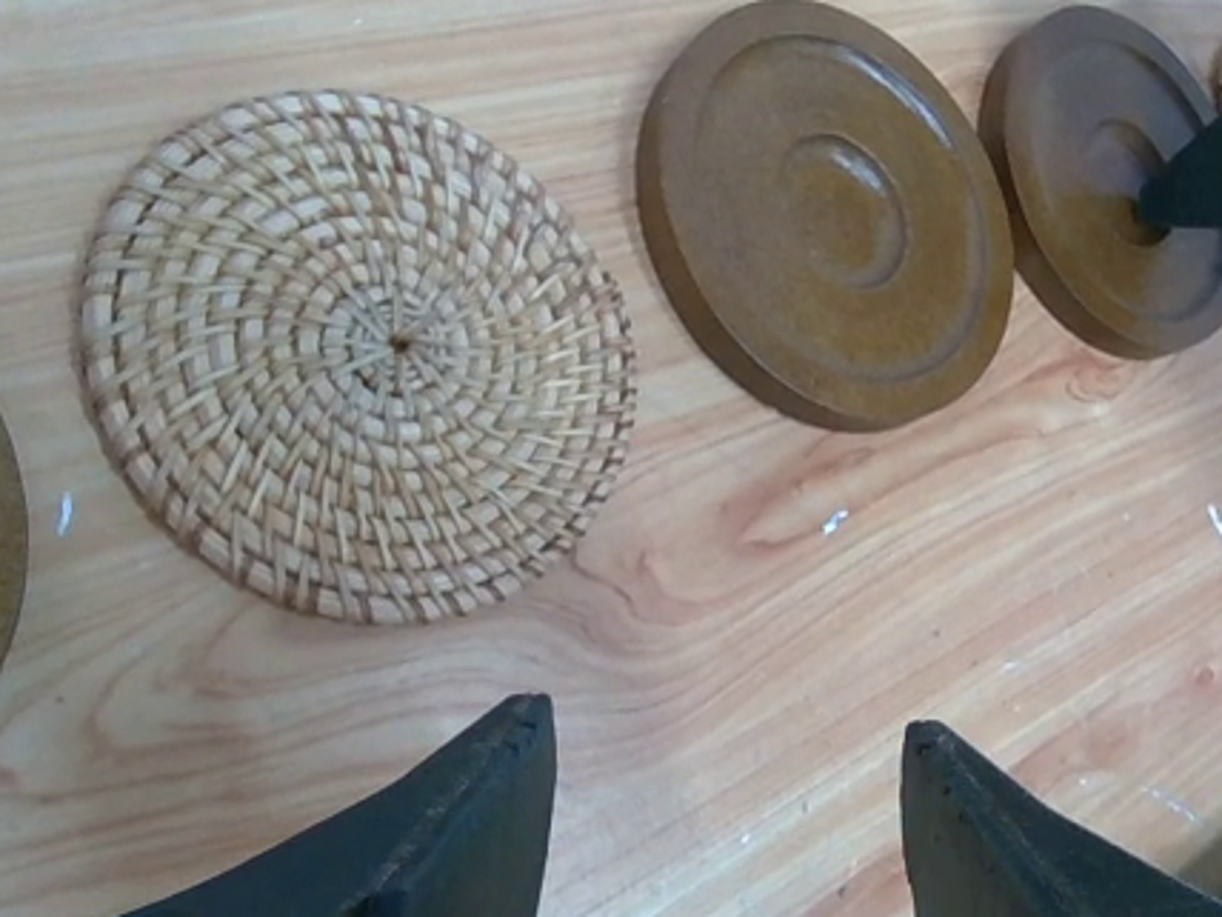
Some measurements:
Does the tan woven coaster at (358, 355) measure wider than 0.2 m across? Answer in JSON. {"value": false}
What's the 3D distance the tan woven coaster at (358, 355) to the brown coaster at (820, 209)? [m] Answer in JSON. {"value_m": 0.123}
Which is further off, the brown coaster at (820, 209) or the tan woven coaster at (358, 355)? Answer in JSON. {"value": "brown coaster"}
